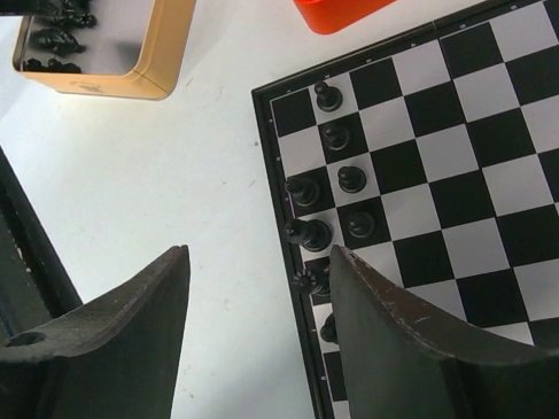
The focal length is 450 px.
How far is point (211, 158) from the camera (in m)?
0.429
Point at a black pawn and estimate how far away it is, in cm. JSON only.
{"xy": [330, 98], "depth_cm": 35.7}
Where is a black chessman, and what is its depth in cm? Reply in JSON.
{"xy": [304, 189], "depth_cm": 34.4}
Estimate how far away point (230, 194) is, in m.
0.415
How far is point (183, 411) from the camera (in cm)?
39.9
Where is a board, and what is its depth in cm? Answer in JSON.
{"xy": [482, 116], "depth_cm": 31.9}
